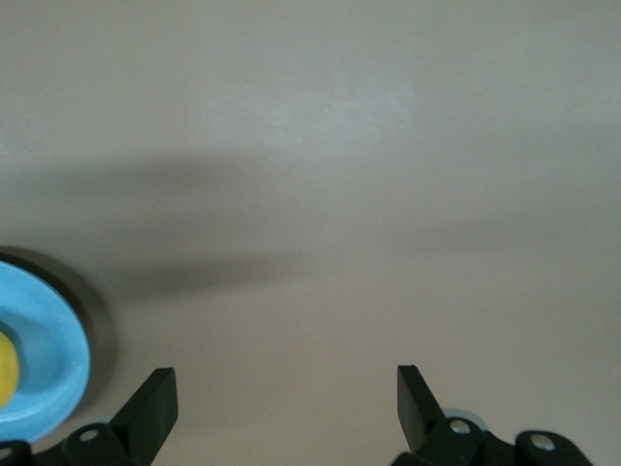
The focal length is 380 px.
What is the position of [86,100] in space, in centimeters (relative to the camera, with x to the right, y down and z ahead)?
(-19.9, -11.8, 32.8)

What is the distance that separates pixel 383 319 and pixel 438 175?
16.8cm

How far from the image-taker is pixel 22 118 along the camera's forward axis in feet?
1.062

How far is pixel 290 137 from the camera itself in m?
0.360

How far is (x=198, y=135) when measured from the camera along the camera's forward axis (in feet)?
1.141

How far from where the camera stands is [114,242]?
1.174ft

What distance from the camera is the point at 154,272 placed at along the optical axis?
370 mm

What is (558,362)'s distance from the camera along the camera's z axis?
1.541 ft

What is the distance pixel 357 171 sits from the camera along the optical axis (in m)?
0.377

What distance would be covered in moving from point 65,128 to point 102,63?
6.6cm

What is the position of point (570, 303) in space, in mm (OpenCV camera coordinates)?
(313, 84, 452)

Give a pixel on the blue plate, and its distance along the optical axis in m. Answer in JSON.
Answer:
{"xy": [48, 374], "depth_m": 0.369}

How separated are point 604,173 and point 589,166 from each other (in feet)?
0.075

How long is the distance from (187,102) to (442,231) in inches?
11.33

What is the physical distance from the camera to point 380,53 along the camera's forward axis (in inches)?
13.98

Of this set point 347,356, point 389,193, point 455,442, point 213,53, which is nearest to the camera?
point 455,442

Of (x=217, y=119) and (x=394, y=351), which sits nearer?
(x=217, y=119)

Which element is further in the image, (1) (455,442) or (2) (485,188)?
(2) (485,188)

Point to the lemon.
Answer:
(7, 380)
